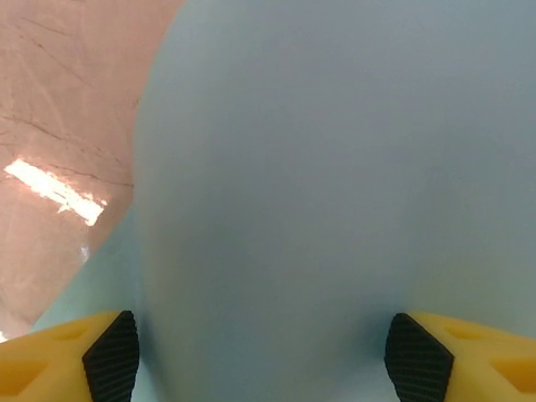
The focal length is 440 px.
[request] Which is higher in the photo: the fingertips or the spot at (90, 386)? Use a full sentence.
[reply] In the photo, the fingertips appear higher than the spot at (90, 386).
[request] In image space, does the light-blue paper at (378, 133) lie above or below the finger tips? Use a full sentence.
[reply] In the 2D image, the light-blue paper at (378, 133) is above the finger tips.
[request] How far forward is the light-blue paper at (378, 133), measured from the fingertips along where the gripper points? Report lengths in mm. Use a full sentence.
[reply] The remaining forward travel before the fingers are even with the light-blue paper at (378, 133) is 7 millimetres.
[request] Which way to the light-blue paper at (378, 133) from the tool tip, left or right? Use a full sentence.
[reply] For alignment with the light-blue paper at (378, 133), the direction of travel is right.
